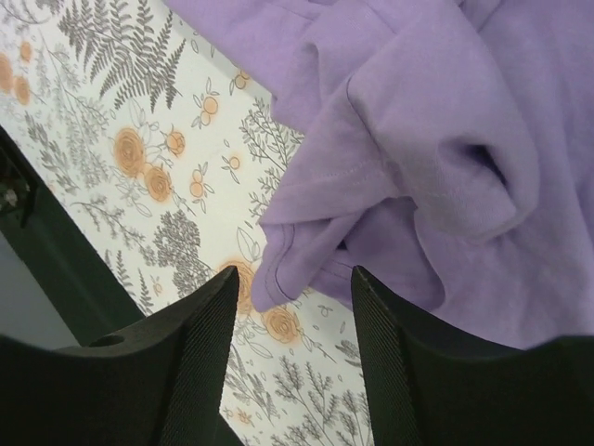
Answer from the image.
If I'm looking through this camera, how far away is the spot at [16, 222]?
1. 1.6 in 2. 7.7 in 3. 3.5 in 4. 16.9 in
4
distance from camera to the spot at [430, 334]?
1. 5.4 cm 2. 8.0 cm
2
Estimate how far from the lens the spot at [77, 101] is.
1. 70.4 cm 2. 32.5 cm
2
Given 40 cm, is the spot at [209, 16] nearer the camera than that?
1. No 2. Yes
2
